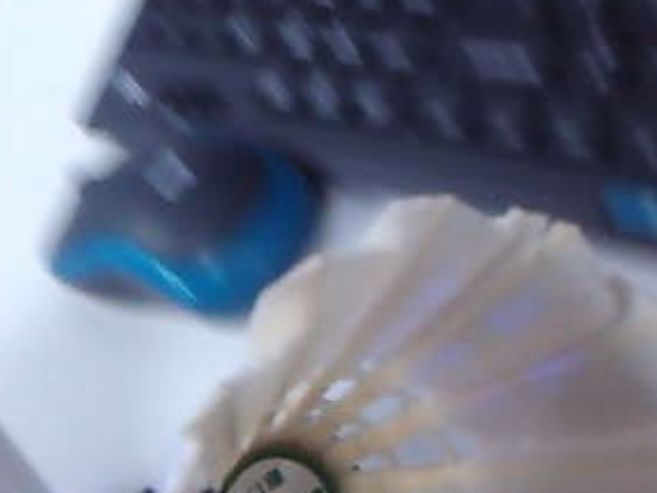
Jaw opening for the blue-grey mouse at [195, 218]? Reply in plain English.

I'd say 4.8 centimeters.

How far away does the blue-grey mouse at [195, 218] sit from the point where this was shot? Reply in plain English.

Looks like 29.5 centimeters.

